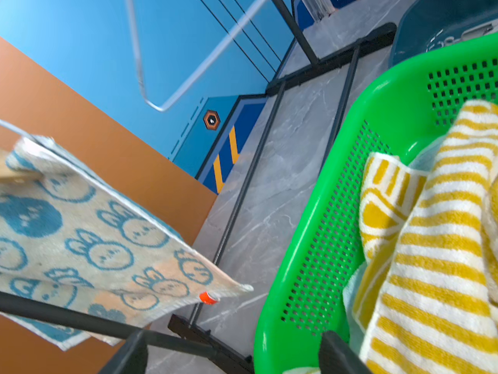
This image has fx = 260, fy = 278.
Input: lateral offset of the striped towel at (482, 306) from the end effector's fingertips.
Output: right 13.2 centimeters
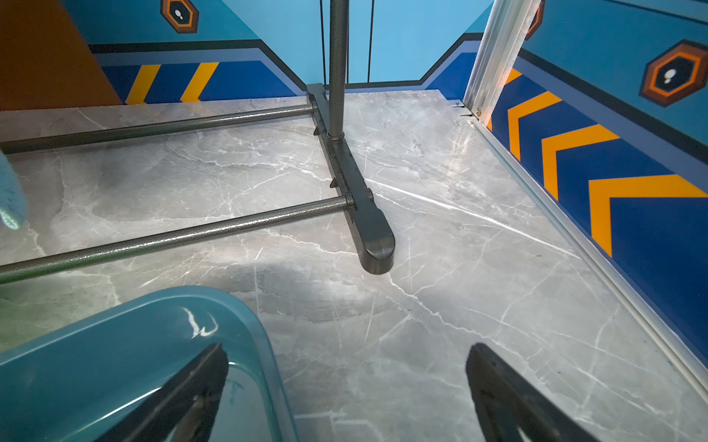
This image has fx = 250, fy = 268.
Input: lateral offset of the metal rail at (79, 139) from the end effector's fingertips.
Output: left 34.1 centimeters
